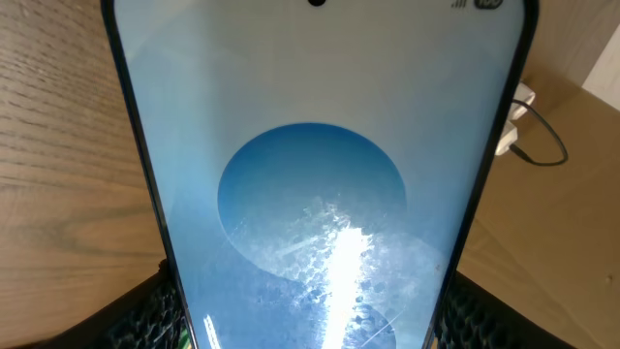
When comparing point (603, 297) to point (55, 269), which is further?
point (603, 297)

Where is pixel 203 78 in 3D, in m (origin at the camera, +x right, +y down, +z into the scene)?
(-0.022, -0.020, 0.065)

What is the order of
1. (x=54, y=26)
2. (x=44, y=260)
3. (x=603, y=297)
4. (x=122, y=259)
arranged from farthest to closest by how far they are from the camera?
(x=603, y=297) → (x=122, y=259) → (x=44, y=260) → (x=54, y=26)

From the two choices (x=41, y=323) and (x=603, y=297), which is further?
(x=603, y=297)

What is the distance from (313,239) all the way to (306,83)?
0.126 ft

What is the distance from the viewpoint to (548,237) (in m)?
0.766

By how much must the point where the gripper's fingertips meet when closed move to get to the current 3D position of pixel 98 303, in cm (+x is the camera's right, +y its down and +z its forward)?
(-19.5, 8.4, 19.0)

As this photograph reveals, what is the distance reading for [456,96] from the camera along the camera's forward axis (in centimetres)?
6.6

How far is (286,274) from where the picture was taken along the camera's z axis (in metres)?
0.084

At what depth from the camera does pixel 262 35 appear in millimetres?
62

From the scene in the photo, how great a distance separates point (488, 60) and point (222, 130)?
0.187ft

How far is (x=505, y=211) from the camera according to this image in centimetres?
82.9

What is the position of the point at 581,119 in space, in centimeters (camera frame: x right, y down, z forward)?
(66.9, -13.7, 77.4)

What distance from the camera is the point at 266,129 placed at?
69 mm

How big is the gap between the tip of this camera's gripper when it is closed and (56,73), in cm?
13.2

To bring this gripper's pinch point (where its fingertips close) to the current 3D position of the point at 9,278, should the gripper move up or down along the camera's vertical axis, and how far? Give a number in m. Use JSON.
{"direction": "down", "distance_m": 0.032}

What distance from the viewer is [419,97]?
2.60 inches

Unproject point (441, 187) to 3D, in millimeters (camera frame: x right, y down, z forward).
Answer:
(31, 3, 75)

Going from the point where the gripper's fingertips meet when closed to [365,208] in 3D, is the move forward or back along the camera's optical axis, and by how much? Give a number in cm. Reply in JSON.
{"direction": "back", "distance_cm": 1.8}

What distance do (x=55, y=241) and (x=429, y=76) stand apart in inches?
9.33

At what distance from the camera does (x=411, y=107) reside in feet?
0.220

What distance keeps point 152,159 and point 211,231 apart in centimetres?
2.2

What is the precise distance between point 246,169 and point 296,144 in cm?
1.3

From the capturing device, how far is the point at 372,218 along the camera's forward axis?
0.255 feet

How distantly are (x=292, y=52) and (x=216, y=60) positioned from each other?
1.5 centimetres

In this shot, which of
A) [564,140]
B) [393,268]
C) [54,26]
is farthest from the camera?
[564,140]

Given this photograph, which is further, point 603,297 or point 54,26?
point 603,297
